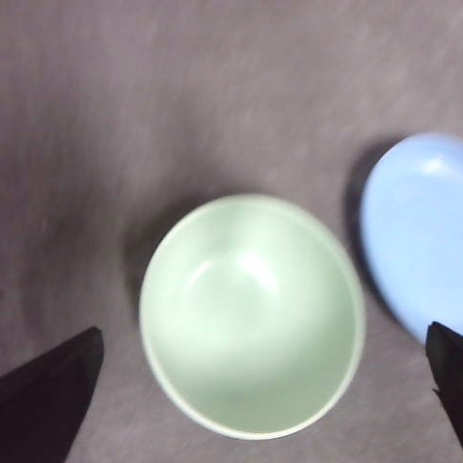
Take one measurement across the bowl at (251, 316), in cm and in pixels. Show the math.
Actual span ≈ 14.0 cm
Edge pixels: (251, 194), (251, 439)
Apparent span = 439 - 194 = 245 px
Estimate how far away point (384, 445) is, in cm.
32.1
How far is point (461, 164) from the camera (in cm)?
42.1
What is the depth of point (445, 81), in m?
0.474
